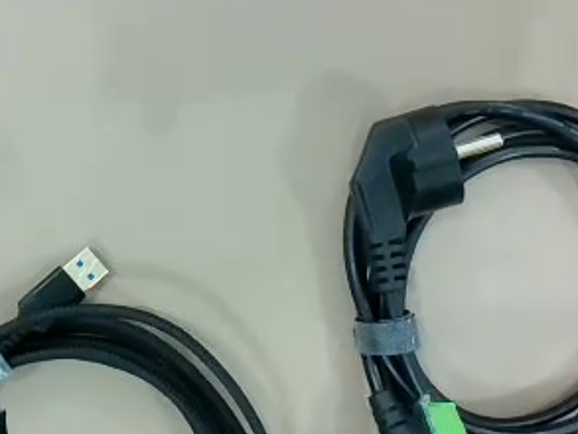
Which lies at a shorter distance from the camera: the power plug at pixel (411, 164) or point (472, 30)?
the power plug at pixel (411, 164)
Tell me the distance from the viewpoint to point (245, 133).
26.2 cm
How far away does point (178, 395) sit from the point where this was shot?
24.8 cm
